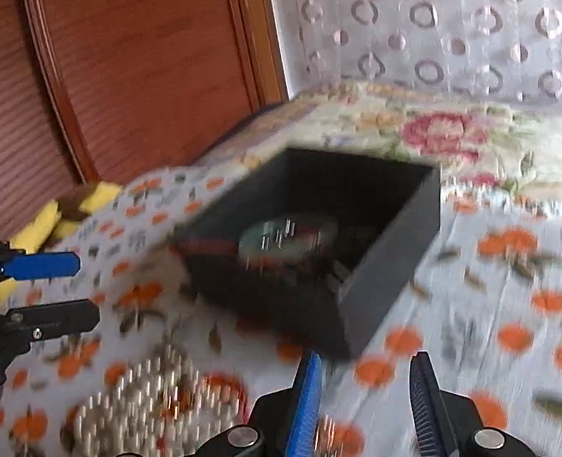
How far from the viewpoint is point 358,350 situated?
19.2 centimetres

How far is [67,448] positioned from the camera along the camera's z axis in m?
0.193

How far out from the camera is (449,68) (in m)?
1.782

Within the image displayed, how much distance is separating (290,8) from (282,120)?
1.300 meters

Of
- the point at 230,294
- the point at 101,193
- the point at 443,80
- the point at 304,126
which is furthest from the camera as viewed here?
the point at 443,80

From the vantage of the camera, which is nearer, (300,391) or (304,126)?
(300,391)

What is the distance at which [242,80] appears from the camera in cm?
132.9

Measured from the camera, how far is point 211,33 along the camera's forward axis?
1158 mm

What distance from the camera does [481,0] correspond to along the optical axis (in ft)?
4.830

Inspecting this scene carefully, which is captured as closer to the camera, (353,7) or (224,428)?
(224,428)

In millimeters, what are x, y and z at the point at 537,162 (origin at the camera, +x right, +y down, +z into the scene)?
(611, -178, 789)

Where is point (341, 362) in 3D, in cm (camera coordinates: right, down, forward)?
(3.1, 7.1, 19.7)

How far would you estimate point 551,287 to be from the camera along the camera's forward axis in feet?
0.635

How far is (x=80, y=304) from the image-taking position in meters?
0.190

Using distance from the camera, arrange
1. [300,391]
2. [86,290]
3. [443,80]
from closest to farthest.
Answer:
[300,391] → [86,290] → [443,80]

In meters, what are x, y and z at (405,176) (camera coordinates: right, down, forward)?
(0.082, -0.036, 0.249)

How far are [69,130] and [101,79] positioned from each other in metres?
0.155

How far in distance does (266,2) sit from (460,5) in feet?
3.635

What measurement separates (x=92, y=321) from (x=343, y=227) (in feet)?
0.633

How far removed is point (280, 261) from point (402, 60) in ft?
6.617

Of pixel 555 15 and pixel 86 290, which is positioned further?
pixel 555 15

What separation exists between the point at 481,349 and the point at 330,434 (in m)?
0.091

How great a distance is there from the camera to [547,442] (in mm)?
124
